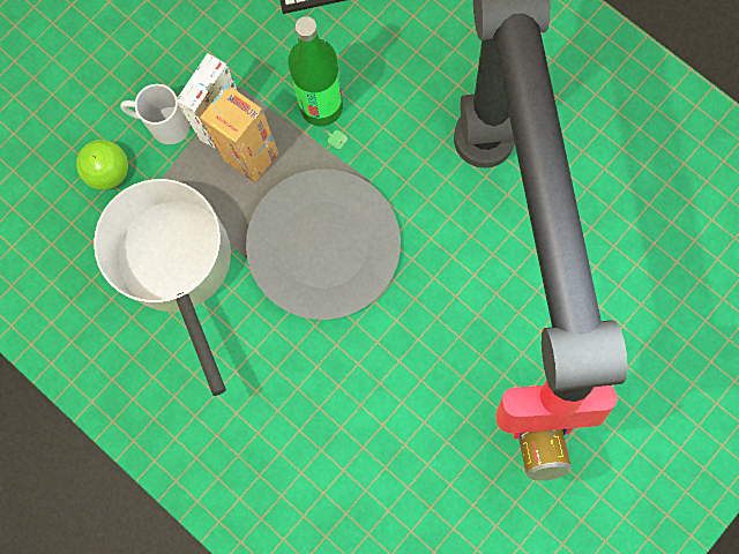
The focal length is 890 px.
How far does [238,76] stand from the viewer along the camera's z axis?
158.4cm

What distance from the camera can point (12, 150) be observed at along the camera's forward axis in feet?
5.140

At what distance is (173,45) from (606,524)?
1.102m

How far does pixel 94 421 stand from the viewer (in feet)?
4.836

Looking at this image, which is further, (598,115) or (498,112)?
(598,115)

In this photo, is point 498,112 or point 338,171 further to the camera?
point 338,171

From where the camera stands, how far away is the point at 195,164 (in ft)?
5.099

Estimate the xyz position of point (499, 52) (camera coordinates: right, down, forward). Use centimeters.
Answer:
(16.8, -29.0, 115.6)

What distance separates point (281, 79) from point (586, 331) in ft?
2.524

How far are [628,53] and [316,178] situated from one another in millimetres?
593

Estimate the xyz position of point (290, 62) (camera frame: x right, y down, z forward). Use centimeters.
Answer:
(-12.2, -33.0, 137.8)

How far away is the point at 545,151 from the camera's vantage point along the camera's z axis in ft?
3.668

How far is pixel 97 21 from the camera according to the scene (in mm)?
1610

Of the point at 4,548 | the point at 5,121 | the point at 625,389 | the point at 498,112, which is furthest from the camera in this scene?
the point at 4,548

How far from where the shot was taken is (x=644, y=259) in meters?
1.506

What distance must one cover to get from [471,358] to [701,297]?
39.8 cm

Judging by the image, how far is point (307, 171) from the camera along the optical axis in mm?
1531
